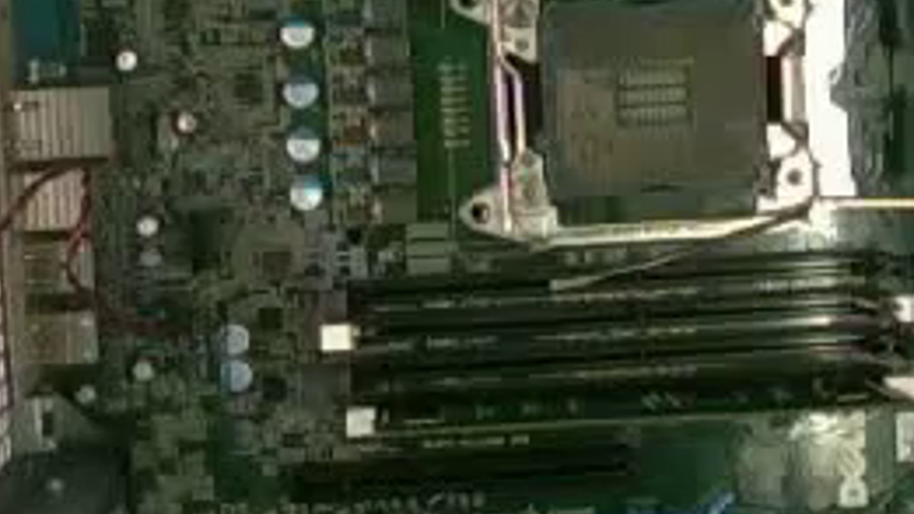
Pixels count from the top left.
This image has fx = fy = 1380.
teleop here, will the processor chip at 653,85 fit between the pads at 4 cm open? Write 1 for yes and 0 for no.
0

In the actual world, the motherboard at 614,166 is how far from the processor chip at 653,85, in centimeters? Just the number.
2.3

